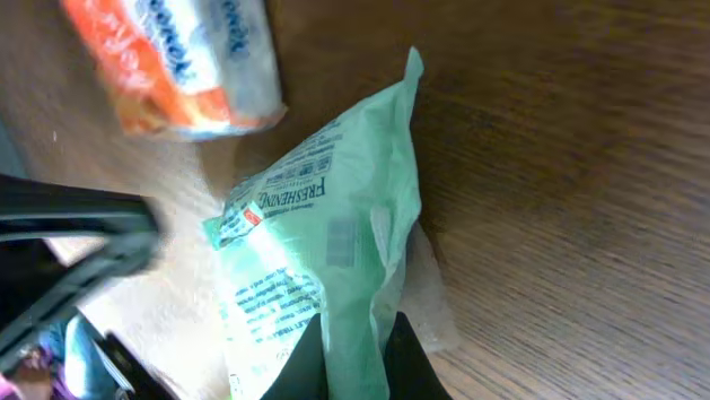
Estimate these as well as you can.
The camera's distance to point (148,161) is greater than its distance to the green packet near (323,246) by 11.6 cm.
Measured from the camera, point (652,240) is 7.1 cm away.
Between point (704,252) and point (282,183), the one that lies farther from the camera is point (282,183).
